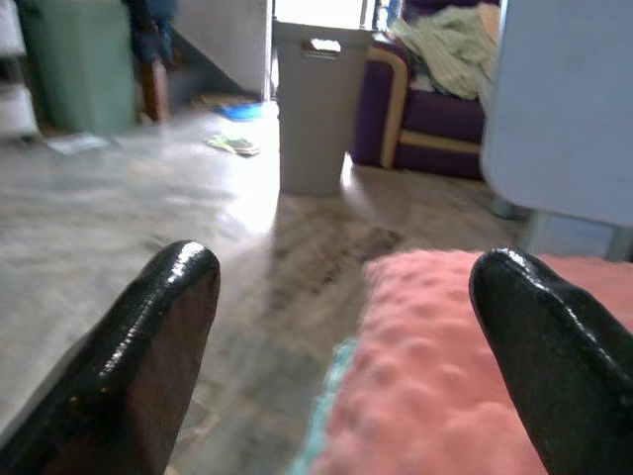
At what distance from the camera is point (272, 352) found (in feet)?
2.54

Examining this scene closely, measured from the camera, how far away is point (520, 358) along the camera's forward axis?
3.19 inches

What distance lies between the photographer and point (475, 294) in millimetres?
102

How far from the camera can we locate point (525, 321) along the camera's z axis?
0.260 feet

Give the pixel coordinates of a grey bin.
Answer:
(315, 104)

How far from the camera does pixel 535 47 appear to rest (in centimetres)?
27.6

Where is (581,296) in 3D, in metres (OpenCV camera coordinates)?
(0.047, 0.011, 0.074)

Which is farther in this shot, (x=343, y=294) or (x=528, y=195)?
(x=343, y=294)

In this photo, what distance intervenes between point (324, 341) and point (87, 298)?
506 mm

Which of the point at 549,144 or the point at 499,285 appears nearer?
the point at 499,285

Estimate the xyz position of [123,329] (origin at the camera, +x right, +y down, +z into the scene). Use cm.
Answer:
(-3.2, 1.5, 6.4)

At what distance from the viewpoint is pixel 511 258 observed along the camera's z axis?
9.0 cm

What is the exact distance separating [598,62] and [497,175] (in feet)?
0.31

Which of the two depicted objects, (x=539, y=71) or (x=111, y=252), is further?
(x=111, y=252)

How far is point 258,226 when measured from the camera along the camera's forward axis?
1.17 metres

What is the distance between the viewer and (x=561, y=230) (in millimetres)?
306

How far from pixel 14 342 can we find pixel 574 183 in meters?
0.90

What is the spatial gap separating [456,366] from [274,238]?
966mm
